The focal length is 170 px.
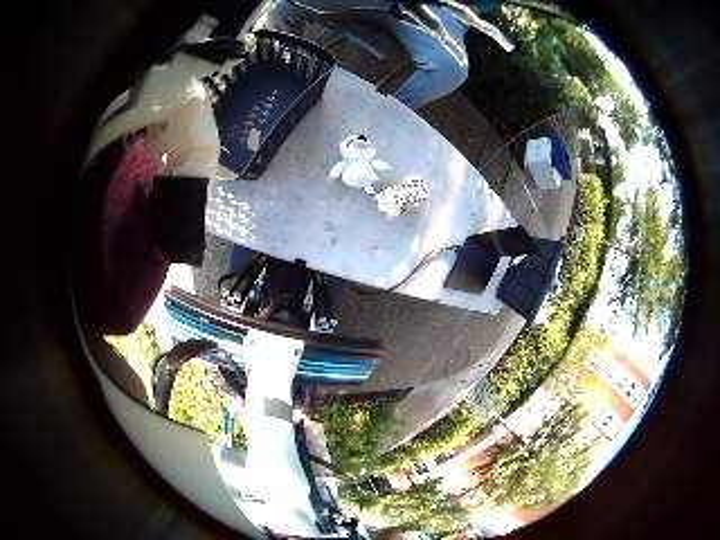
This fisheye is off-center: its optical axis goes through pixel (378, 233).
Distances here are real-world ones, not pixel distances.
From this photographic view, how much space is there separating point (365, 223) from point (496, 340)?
10.912 ft

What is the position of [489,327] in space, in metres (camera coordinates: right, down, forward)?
(1.664, 1.140, 2.055)

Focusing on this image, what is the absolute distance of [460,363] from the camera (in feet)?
6.853

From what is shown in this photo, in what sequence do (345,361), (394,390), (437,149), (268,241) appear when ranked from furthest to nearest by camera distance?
(394,390) → (437,149) → (268,241) → (345,361)

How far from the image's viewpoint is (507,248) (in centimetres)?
65.9

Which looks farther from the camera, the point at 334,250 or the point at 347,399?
the point at 347,399

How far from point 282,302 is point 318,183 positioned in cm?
42.1

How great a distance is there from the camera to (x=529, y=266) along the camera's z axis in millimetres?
739

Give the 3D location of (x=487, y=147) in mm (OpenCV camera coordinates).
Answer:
(971, -898, 1160)

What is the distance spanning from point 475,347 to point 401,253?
2.549 metres

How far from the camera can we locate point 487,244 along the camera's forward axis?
673 millimetres

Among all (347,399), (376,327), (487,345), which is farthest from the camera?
(487,345)

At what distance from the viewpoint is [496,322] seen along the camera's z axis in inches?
82.76

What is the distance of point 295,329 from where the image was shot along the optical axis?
1.163 feet

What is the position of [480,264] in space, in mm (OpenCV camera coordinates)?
(511, 71, 747)

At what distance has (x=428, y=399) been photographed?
2.232 meters

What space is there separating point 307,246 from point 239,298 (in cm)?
23.0

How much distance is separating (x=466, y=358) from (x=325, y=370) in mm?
2688

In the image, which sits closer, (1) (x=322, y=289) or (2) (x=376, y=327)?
(1) (x=322, y=289)

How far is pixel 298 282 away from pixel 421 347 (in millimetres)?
1519

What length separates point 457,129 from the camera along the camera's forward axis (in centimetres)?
102.4

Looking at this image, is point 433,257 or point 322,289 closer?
point 322,289

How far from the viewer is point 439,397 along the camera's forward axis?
2.382 meters
